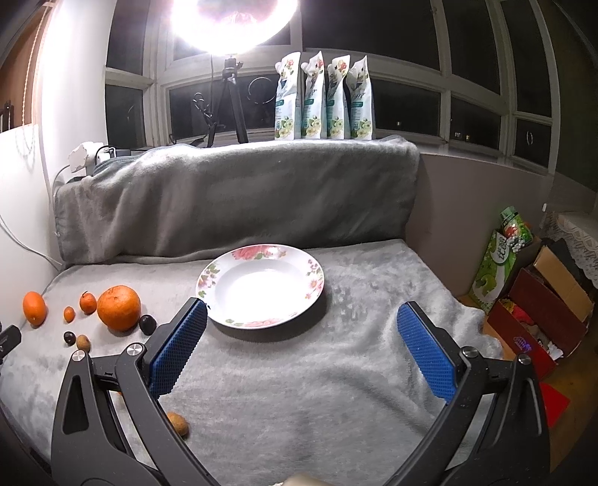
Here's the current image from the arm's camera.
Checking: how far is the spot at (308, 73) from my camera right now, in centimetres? 47.4
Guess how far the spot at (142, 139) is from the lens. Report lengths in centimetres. 86.4
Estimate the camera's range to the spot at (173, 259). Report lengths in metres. 0.403
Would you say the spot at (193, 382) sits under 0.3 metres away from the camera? Yes
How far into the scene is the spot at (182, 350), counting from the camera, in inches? 3.1
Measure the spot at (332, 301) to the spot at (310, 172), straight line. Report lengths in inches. 8.2
